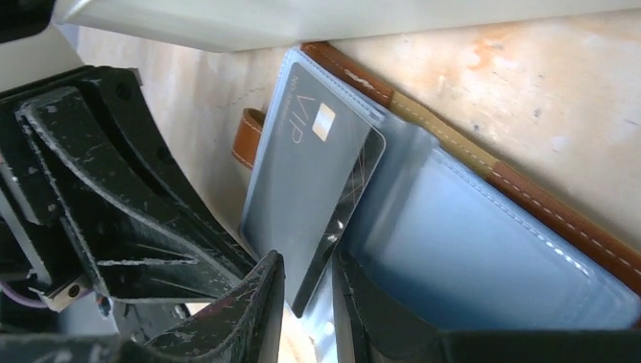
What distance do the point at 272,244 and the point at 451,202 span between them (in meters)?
0.086

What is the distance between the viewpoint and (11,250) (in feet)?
1.096

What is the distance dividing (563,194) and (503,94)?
30 mm

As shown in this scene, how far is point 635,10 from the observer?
8.8cm

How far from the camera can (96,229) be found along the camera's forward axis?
0.603 ft

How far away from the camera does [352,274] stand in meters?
0.117

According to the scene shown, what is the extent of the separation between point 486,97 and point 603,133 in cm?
3.1

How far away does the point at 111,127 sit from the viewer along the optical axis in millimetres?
178

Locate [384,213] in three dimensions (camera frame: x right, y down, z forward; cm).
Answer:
(2.0, 1.0, 13.2)

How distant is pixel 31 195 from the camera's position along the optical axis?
16.3cm

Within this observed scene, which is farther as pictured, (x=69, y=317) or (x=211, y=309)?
(x=69, y=317)

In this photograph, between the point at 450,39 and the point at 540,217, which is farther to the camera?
the point at 450,39

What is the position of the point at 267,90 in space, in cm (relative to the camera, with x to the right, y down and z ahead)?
(-2.5, -4.3, 20.0)

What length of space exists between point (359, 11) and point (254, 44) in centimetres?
8.0

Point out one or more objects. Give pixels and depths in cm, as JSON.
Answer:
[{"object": "tray", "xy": [392, 7], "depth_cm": 11.4}, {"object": "VIP-marked card", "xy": [309, 184], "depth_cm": 15.3}]

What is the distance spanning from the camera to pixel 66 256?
0.632 feet

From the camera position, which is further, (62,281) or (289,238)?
(62,281)

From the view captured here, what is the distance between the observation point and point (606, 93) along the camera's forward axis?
0.092 metres
